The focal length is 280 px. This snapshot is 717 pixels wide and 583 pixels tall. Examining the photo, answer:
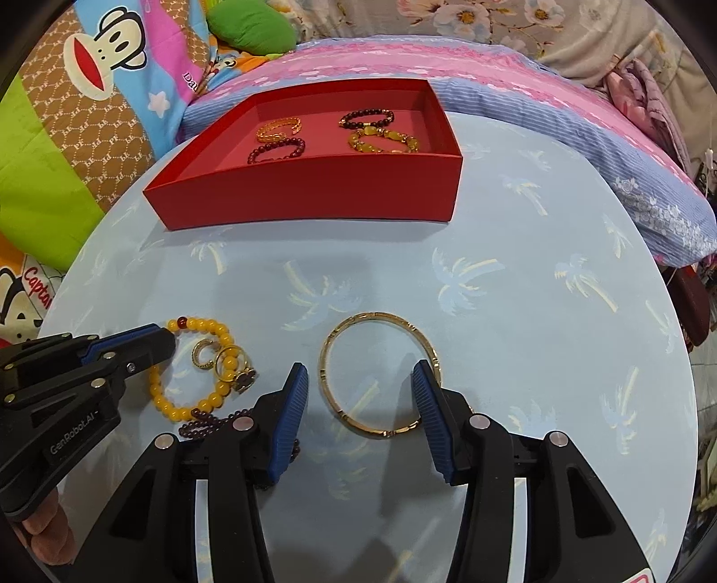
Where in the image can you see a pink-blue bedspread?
[538, 90]

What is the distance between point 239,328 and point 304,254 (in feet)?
0.197

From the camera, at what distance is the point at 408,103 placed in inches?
11.40

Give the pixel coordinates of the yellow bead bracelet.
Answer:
[202,325]

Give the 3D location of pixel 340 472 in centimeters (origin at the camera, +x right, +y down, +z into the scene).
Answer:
(-0.8, 7.3, 10.3)

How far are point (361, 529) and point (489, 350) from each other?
103mm

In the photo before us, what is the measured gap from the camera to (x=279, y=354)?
135mm

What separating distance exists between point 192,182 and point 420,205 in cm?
15.7

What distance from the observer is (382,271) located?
157 millimetres

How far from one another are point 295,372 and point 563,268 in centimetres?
17.4

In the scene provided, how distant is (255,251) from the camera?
0.574 feet

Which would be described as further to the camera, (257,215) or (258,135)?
(258,135)

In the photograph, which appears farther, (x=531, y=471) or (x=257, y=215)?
(x=257, y=215)

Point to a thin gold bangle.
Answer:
(381, 372)

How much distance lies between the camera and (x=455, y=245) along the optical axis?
0.163 m

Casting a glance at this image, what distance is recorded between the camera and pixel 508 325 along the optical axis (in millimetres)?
132

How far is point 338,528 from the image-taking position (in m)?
0.088

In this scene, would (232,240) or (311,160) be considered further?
(232,240)

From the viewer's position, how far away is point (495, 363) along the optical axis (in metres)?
0.122

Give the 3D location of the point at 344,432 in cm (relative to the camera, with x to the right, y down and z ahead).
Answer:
(-0.7, 5.7, 11.2)
